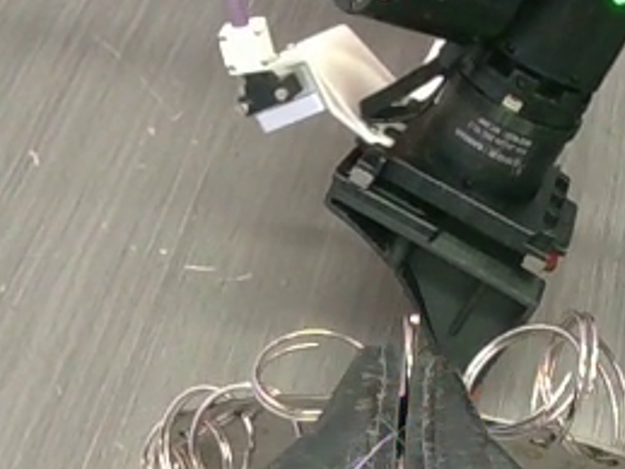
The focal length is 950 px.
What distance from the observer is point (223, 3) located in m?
0.636

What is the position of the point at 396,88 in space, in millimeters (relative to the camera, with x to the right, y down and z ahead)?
(35, -60, 389)

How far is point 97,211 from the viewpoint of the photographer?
56.3 centimetres

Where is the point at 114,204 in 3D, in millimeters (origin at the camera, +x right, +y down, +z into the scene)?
(-113, -17, 564)

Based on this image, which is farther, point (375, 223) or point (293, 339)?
point (293, 339)

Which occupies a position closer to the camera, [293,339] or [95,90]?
[293,339]

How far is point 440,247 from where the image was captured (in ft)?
1.268

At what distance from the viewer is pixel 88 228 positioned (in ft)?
1.829

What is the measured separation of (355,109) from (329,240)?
144mm

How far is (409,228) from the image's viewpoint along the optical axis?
38.6cm

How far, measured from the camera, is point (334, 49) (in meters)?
0.410

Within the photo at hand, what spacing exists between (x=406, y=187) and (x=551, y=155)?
0.060m

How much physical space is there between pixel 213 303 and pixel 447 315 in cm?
15.4

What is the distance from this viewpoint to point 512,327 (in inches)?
15.95

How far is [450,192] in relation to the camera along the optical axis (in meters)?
0.374

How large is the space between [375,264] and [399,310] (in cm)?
3.1

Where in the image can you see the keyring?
(220, 441)
